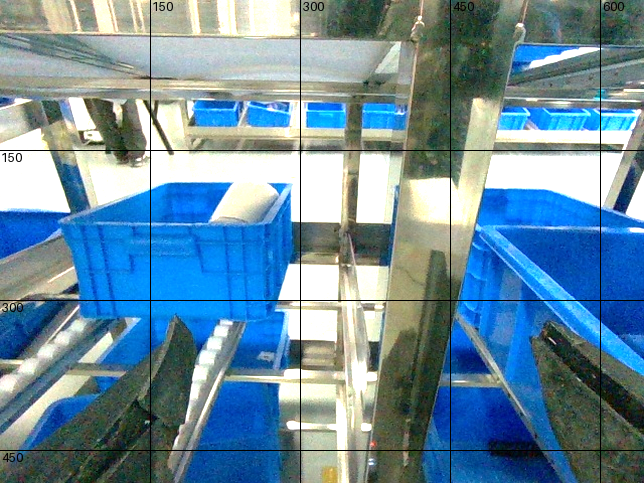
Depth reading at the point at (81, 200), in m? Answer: ~0.988 metres.
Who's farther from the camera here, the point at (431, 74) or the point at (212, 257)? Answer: The point at (212, 257).
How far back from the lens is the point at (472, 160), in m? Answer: ~0.174 metres.
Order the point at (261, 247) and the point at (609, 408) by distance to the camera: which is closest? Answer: The point at (609, 408).
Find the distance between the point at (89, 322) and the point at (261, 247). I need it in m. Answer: ~0.320 metres.
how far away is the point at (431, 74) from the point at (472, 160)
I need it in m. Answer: ~0.040 metres.
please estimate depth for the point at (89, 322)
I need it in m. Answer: ~0.659 metres.
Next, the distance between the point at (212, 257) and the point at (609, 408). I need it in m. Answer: ~0.592 metres.
